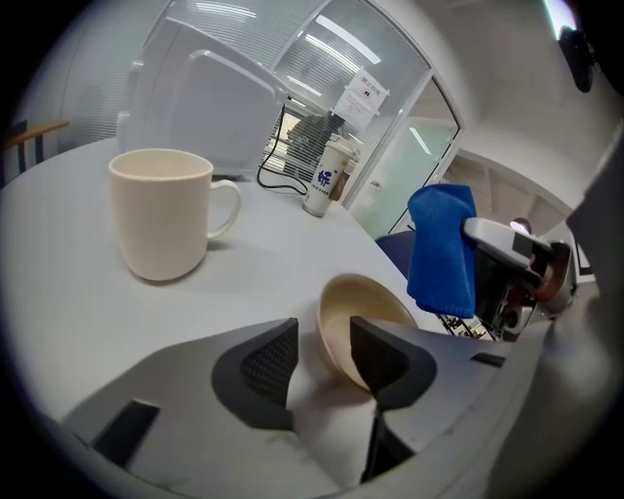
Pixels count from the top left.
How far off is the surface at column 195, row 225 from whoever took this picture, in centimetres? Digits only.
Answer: 9.3
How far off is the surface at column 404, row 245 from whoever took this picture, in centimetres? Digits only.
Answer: 79.1
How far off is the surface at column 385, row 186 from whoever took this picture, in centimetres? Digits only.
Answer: 175.7
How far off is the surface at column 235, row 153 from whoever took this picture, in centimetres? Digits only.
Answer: 25.9
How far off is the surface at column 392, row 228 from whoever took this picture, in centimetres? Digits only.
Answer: 193.1
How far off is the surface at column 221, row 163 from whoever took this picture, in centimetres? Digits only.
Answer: 24.8
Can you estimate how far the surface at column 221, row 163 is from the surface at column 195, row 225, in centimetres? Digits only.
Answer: 24.5
